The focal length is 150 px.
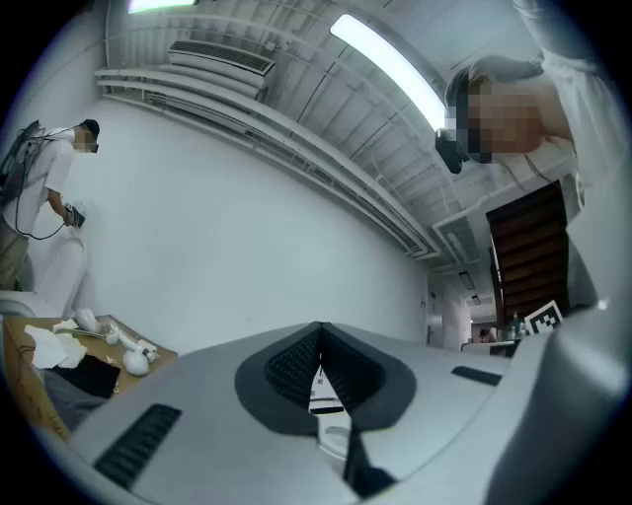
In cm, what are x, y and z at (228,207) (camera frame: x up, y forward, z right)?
(36.3, 109.9, -72.4)

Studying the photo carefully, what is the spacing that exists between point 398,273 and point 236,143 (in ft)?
8.755

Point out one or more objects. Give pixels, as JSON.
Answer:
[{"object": "box", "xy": [24, 379]}, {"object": "person", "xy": [43, 197]}]

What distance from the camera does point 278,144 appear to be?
130.3 centimetres

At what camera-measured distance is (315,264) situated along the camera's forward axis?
135.9 centimetres

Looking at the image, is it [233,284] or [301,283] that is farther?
[301,283]

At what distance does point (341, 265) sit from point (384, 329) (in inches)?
38.04

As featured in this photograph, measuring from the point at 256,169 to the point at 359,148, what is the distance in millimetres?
1127

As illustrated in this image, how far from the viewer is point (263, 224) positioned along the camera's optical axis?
1216 millimetres

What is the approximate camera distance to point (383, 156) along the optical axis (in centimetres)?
141.1

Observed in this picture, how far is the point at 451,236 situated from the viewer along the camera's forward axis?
1.778 m

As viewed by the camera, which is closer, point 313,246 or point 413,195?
point 313,246

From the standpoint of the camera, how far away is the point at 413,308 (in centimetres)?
201.6

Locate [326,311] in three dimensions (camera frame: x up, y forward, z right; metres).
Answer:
(-0.531, 1.268, 0.086)

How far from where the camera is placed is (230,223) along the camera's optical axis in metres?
1.075

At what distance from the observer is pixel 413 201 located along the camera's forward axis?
178.9cm

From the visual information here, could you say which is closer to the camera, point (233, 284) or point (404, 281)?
point (233, 284)

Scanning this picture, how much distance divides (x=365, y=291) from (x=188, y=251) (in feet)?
5.517
